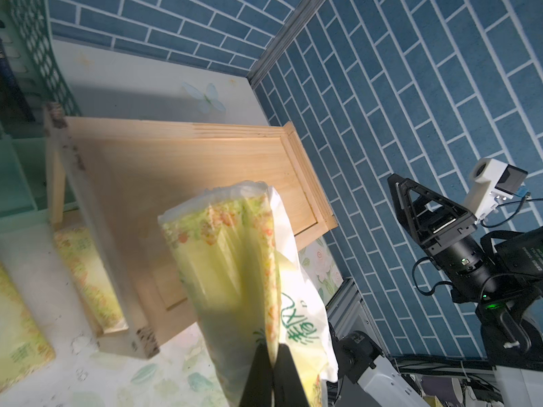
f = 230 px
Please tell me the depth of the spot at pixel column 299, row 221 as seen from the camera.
33.9cm.
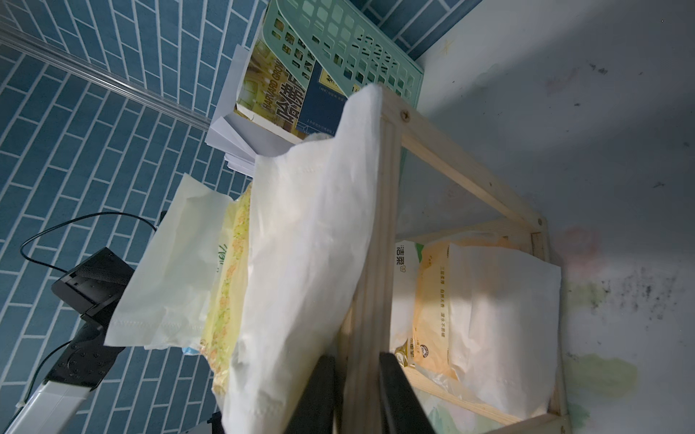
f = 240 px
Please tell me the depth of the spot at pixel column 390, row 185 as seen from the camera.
10.4cm.
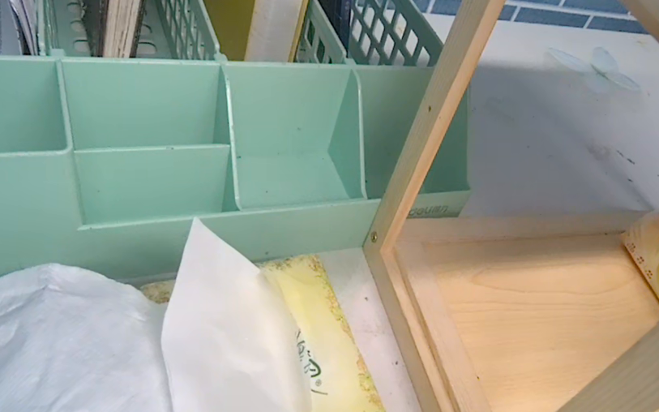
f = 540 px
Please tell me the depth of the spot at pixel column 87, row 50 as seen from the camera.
42.9cm.
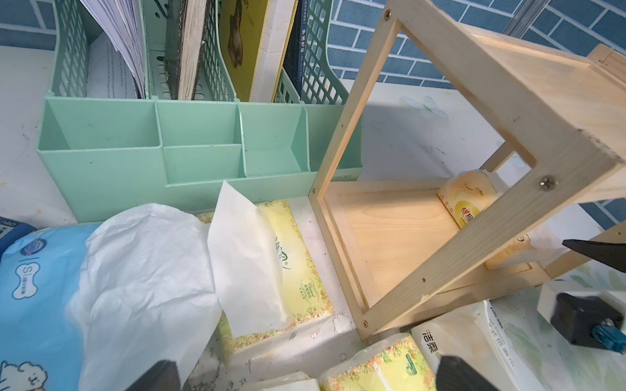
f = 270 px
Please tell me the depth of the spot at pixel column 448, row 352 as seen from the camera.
26.3cm.
